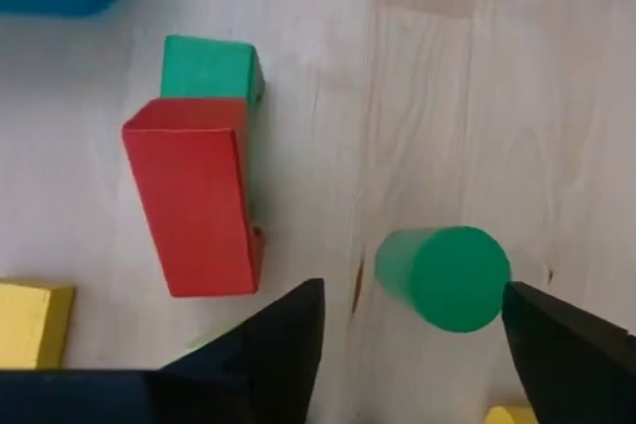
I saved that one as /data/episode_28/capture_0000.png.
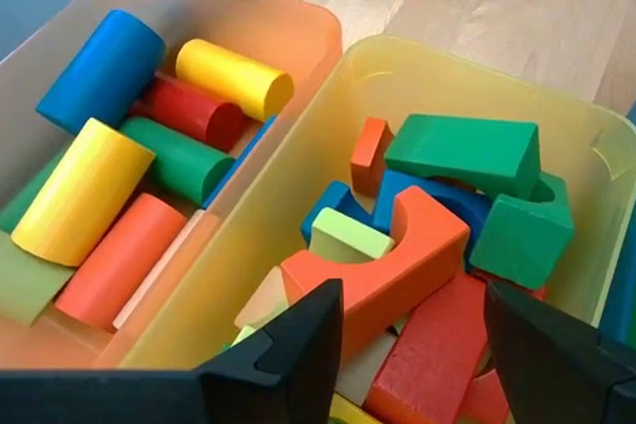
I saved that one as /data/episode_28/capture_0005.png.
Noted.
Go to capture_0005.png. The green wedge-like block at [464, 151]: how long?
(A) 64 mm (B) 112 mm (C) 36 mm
(A) 64 mm
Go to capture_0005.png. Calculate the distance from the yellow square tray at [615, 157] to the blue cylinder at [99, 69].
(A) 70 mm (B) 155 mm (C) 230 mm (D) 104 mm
(C) 230 mm
